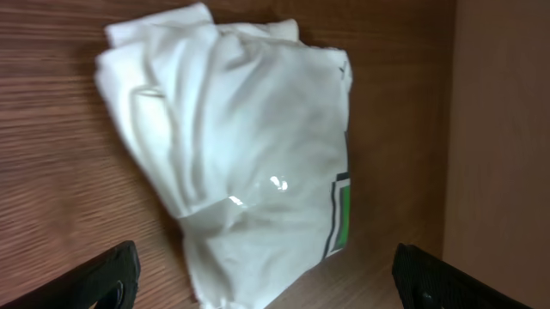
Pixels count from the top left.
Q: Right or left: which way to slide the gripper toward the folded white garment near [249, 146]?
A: Left
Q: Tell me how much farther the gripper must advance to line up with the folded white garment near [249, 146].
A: Around 0.073m
